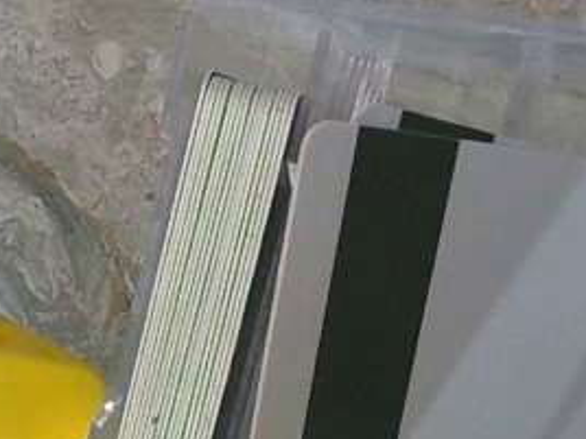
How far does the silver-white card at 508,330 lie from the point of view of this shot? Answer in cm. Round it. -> It's about 10 cm away.
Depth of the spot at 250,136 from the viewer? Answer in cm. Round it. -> Estimated at 12 cm.
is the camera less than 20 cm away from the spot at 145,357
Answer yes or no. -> yes
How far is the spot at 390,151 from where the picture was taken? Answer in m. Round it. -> Depth: 0.09 m.
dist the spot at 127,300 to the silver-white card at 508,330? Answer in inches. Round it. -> Close to 5 in.
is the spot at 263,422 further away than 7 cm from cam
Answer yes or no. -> yes
